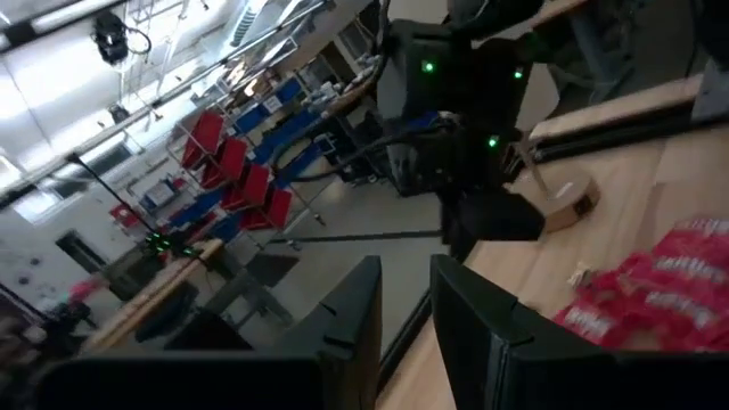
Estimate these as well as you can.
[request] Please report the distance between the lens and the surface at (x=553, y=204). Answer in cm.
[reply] ~55.6 cm
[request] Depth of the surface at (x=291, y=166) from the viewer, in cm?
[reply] ~487.3 cm
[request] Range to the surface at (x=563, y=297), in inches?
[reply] ~17.8 in
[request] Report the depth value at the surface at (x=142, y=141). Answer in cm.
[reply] ~486.1 cm
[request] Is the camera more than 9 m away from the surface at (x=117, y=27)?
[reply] no
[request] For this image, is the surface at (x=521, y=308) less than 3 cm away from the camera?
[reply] no
